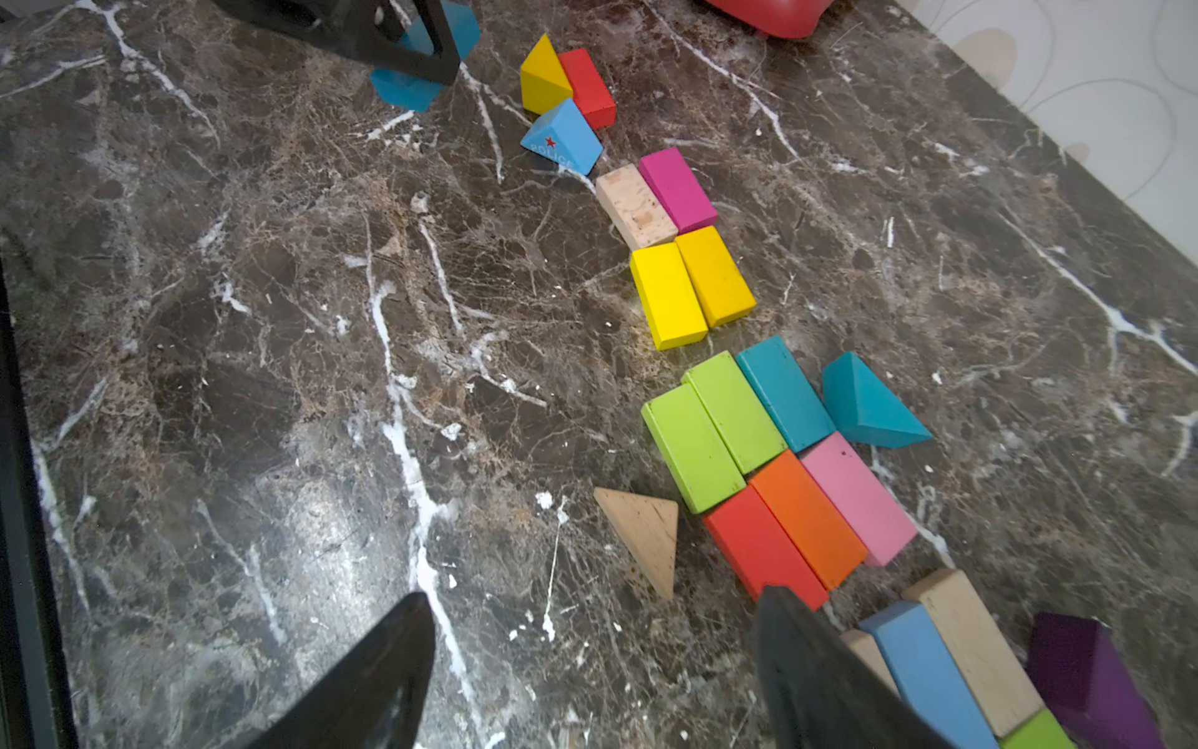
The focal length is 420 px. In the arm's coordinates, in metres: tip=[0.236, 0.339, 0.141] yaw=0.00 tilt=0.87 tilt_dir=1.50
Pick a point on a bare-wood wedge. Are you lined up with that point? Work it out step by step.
Bare-wood wedge: at (644, 535)
Where the gripper would land if lowered straight down: (579, 584)
Error right in the image ≈ 0.028 m
Error up in the image ≈ 0.020 m
Image right, in the arm's axes = (cos(yaw), sin(yaw)) = (cos(0.00), sin(0.00)) = (1.000, 0.000)
Image up, in the arm's axes = (-sin(yaw), cos(yaw)) = (0.000, 1.000)
Move = error right × image right + error up × image up = 0.028 × (1.000, 0.000) + 0.020 × (0.000, 1.000) = (0.028, 0.020) m
New position = tip + move = (0.236, 0.339) + (0.028, 0.020) = (0.264, 0.359) m
Distance to move = √(0.028² + 0.020²) = 0.034 m
Lined up (within 0.02 m)? 0.034 ≥ 0.02, so no
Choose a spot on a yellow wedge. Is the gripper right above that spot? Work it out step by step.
Yellow wedge: at (541, 78)
Where the gripper would land if lowered straight down: (579, 584)
Error right in the image ≈ -0.035 m
Error up in the image ≈ 0.297 m
Image right, in the arm's axes = (cos(yaw), sin(yaw)) = (cos(0.00), sin(0.00)) = (1.000, 0.000)
Image up, in the arm's axes = (-sin(yaw), cos(yaw)) = (0.000, 1.000)
Move = error right × image right + error up × image up = -0.035 × (1.000, 0.000) + 0.297 × (0.000, 1.000) = (-0.035, 0.297) m
New position = tip + move = (0.236, 0.339) + (-0.035, 0.297) = (0.201, 0.636) m
Distance to move = √((-0.035)² + 0.297²) = 0.299 m
Lined up (within 0.02 m)? 0.299 ≥ 0.02, so no
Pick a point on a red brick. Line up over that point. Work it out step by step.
Red brick: at (587, 84)
Where the gripper would land if lowered straight down: (579, 584)
Error right in the image ≈ -0.003 m
Error up in the image ≈ 0.312 m
Image right, in the arm's axes = (cos(yaw), sin(yaw)) = (cos(0.00), sin(0.00)) = (1.000, 0.000)
Image up, in the arm's axes = (-sin(yaw), cos(yaw)) = (0.000, 1.000)
Move = error right × image right + error up × image up = -0.003 × (1.000, 0.000) + 0.312 × (0.000, 1.000) = (-0.003, 0.312) m
New position = tip + move = (0.236, 0.339) + (-0.003, 0.312) = (0.233, 0.651) m
Distance to move = √((-0.003)² + 0.312²) = 0.312 m
Lined up to begin with (within 0.02 m)? 0.312 ≥ 0.02, so no
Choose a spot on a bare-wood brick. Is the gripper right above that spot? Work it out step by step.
Bare-wood brick: at (636, 207)
Where the gripper would land if lowered straight down: (579, 584)
Error right in the image ≈ 0.031 m
Error up in the image ≈ 0.210 m
Image right, in the arm's axes = (cos(yaw), sin(yaw)) = (cos(0.00), sin(0.00)) = (1.000, 0.000)
Image up, in the arm's axes = (-sin(yaw), cos(yaw)) = (0.000, 1.000)
Move = error right × image right + error up × image up = 0.031 × (1.000, 0.000) + 0.210 × (0.000, 1.000) = (0.031, 0.210) m
New position = tip + move = (0.236, 0.339) + (0.031, 0.210) = (0.267, 0.549) m
Distance to move = √(0.031² + 0.210²) = 0.212 m
Lined up (within 0.02 m)? 0.212 ≥ 0.02, so no
